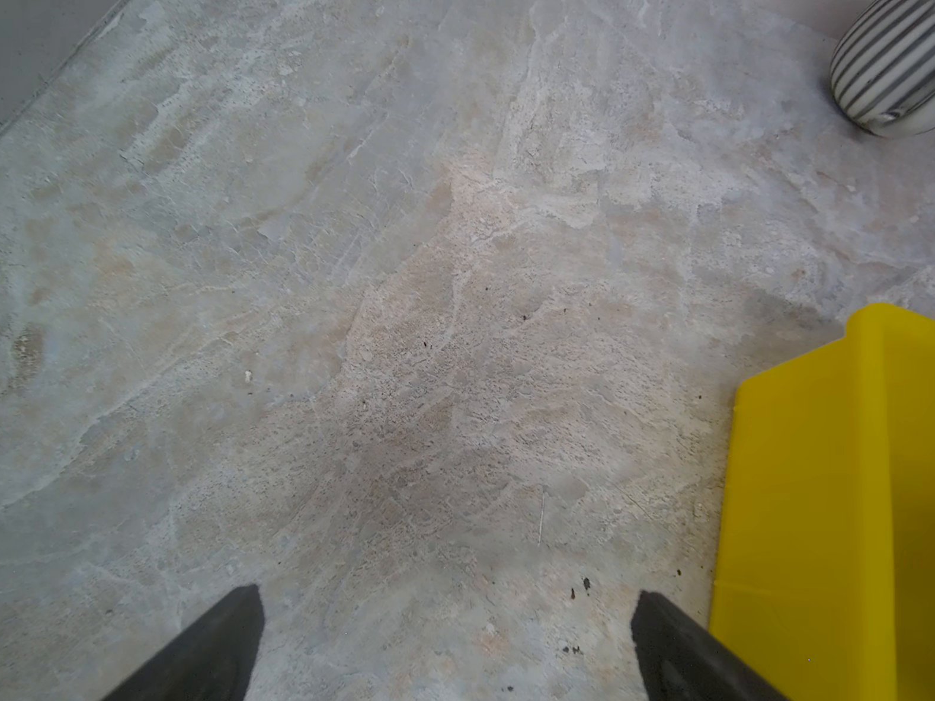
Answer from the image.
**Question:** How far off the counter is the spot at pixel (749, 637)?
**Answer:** 20 mm

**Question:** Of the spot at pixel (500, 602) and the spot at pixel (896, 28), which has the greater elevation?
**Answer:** The spot at pixel (896, 28)

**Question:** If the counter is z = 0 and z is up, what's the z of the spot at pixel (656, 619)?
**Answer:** 98 mm

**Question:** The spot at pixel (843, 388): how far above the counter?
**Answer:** 58 mm

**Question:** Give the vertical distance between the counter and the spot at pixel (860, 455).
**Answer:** 63 mm

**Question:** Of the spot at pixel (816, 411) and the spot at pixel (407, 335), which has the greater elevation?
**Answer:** The spot at pixel (816, 411)

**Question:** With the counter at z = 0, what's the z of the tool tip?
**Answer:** 86 mm

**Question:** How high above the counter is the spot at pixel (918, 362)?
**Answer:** 63 mm

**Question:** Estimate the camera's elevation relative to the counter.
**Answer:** 191 mm

